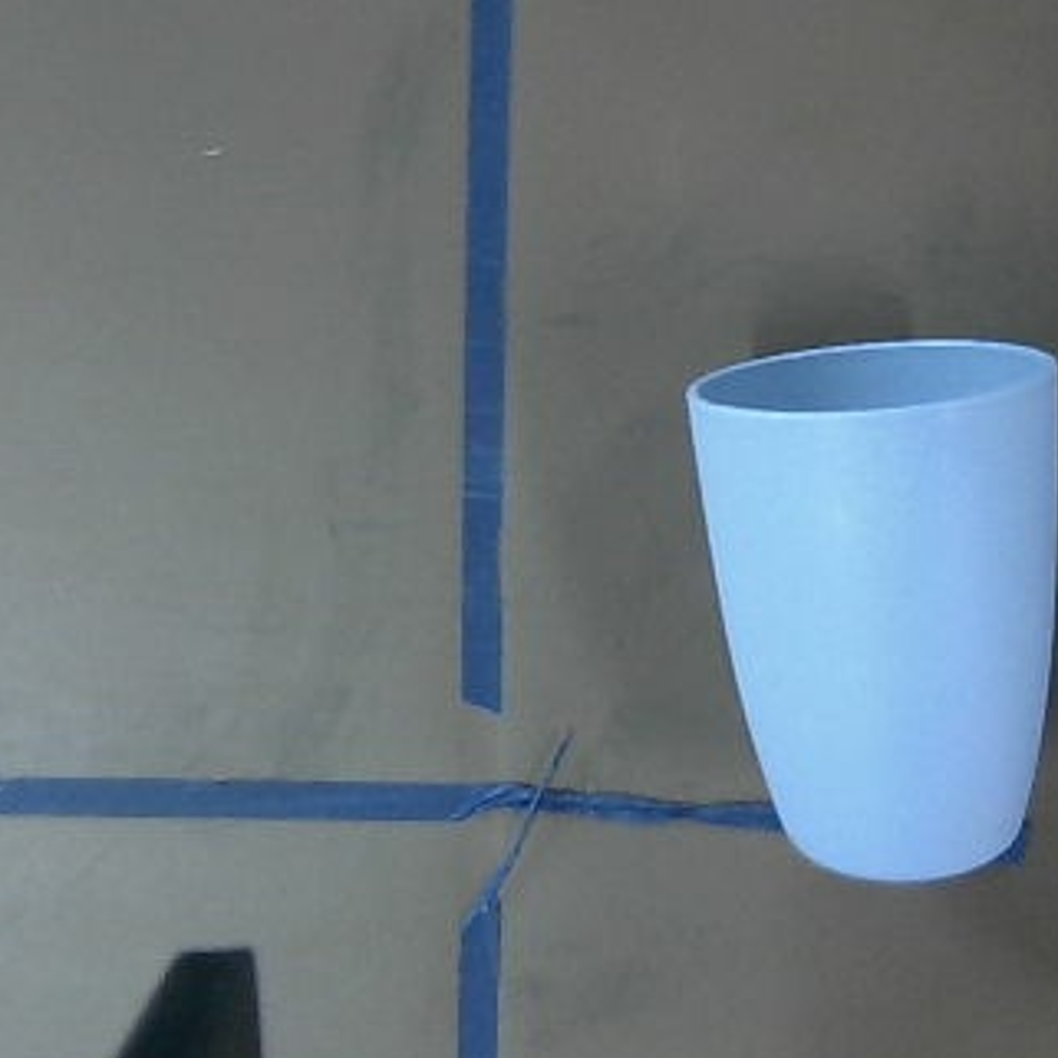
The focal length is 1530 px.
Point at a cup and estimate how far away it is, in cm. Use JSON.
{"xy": [878, 476], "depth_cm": 29.7}
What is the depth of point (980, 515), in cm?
30.1
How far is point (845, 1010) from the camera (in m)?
0.380
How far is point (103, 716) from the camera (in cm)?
37.5
